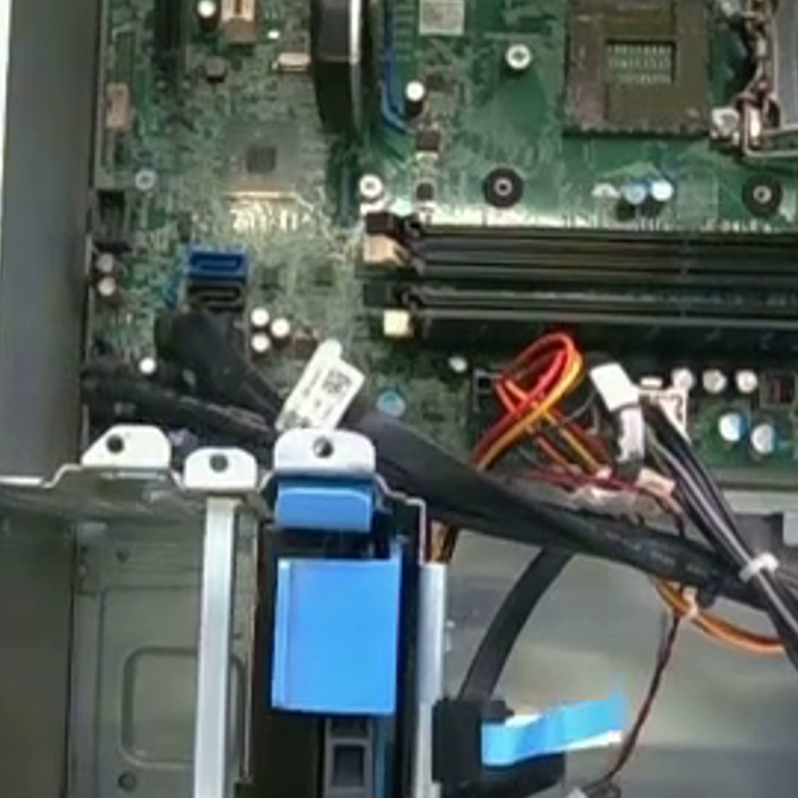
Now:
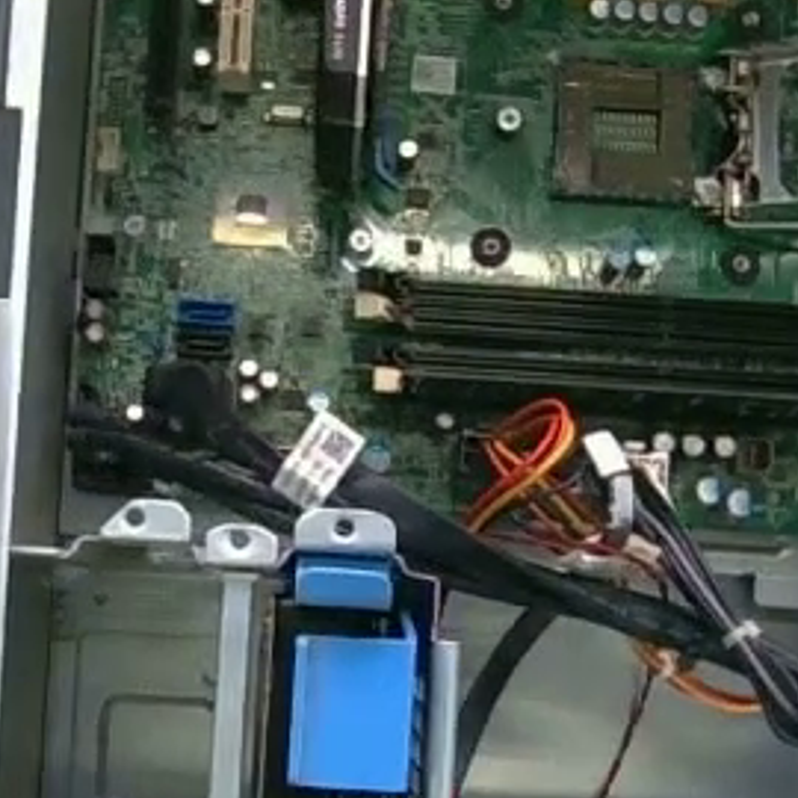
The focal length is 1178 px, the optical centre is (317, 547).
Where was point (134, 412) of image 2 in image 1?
[147, 365]
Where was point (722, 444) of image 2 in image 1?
[744, 379]
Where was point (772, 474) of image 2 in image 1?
out of view
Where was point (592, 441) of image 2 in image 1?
[599, 374]
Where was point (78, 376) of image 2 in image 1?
[93, 332]
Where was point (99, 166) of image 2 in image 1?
[108, 123]
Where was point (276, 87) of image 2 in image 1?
[282, 35]
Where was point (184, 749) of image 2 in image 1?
hidden
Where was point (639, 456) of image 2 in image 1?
[655, 392]
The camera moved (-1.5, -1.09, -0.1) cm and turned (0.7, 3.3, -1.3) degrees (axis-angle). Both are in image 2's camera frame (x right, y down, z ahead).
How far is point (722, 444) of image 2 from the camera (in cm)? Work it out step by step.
Same point in image 1: (744, 379)
Lens distortion: small
Corrected for the turn = (744, 379) rotated by (-0.7, -3.3, 1.3) degrees = (672, 405)
Shift in x = 672 − 722 = -50 px
Pixels from centre = 672 − 317 = 355 px
Depth = (focal length × move right − pixels from centre × move ahead) ÷ shift = (1178 × (-1.5) − 355 × (-0.1)) ÷ (-50) = (-1767 − (-35.5)) ÷ (-50) = -1731.5 ÷ (-50) = 34.6 cm
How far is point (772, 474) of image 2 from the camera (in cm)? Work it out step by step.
Same point in image 1: out of view, so can't triangulate
Estimated depth ≈ 34.7 cm
